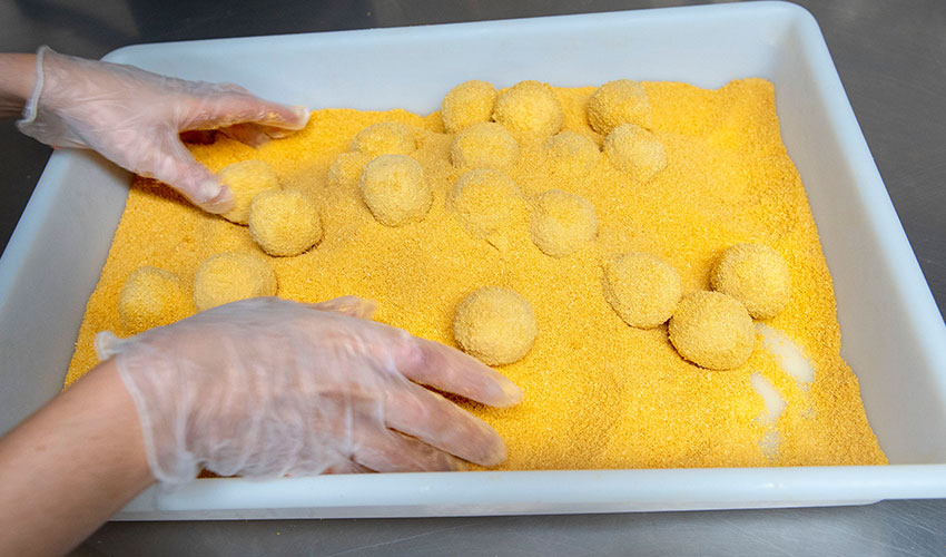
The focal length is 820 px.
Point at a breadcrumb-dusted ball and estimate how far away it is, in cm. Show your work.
Location: (712, 330)
Opposite edges: (673, 312), (751, 350)
Size in pixels = sqrt((751 - 673)**2 + (350 - 312)**2) = 87 px
Actual size ~ 4.3 cm
Distance = focal length * actual size / size in pixels = 820 * 4.3 / 87 = 40.5 cm
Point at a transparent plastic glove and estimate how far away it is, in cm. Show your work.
Location: (303, 394)
Opposite edges: (99, 354), (516, 401)
Size in pixels = sqrt((516 - 99)**2 + (401 - 354)**2) = 420 px
Actual size ~ 18.8 cm
Distance = focal length * actual size / size in pixels = 820 * 18.8 / 420 = 36.7 cm
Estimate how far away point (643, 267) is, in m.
0.428
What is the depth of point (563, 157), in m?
0.479
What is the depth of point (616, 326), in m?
0.433
